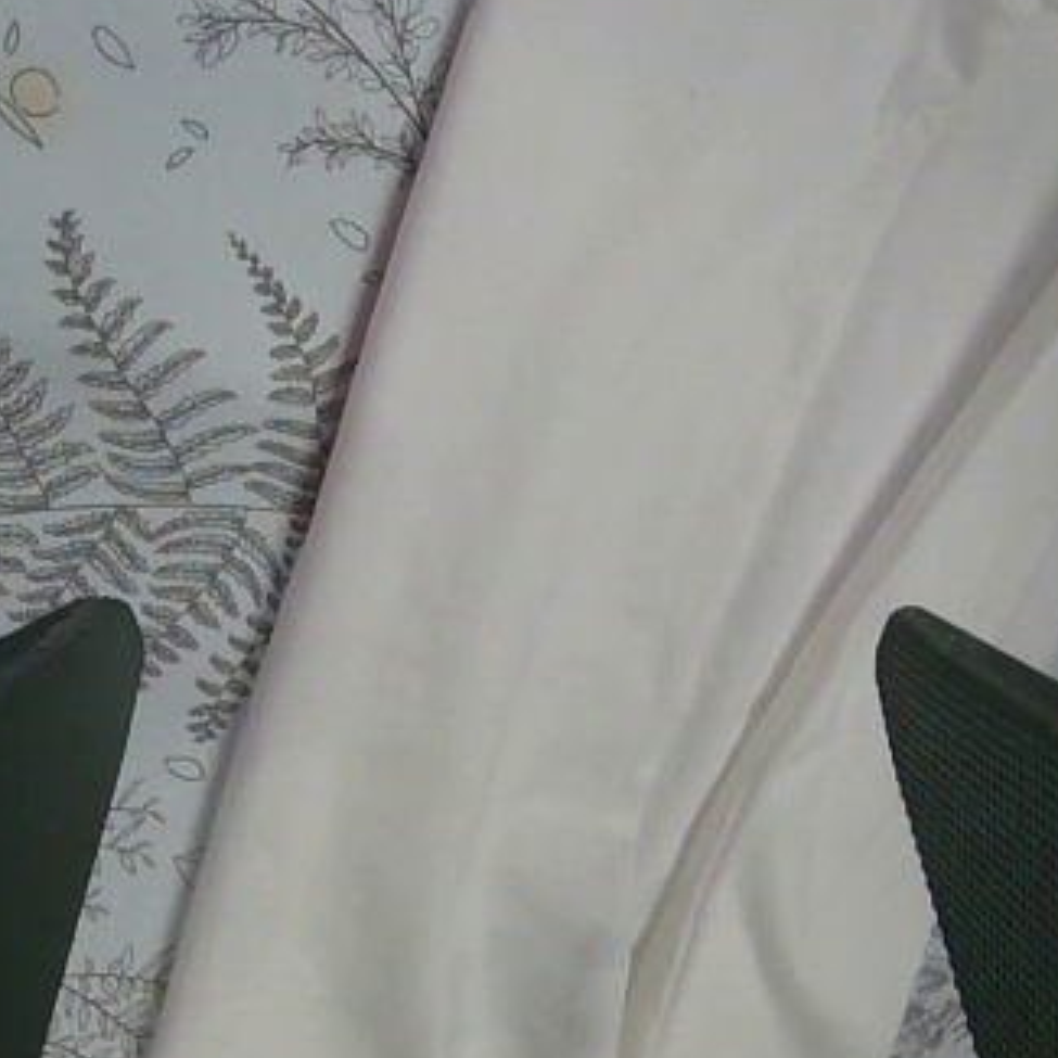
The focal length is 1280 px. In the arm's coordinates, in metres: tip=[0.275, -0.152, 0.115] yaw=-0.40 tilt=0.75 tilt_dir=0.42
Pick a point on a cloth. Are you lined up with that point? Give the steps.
Cloth: at (558, 922)
Where the gripper would land if lowered straight down: (206, 416)
Gap right in the image ≈ 0.079 m
Gap up in the image ≈ -0.146 m
Image right, in the arm's axes = (cos(yaw), sin(yaw)) = (cos(-0.40), sin(-0.40)) = (0.921, -0.389)
Image up, in the arm's axes = (-sin(yaw), cos(yaw)) = (0.389, 0.921)
Move = gap right · image right + gap up · image up = 0.079 · (0.921, -0.389) + (-0.146) · (0.389, 0.921) = (0.016, -0.165) m
New position = tip + move = (0.275, -0.152) + (0.016, -0.165) = (0.291, -0.317) m
Distance to move = √(0.016² + (-0.165)²) = 0.166 m
Lined up (within 0.02 m)? 0.166 ≥ 0.02, so no
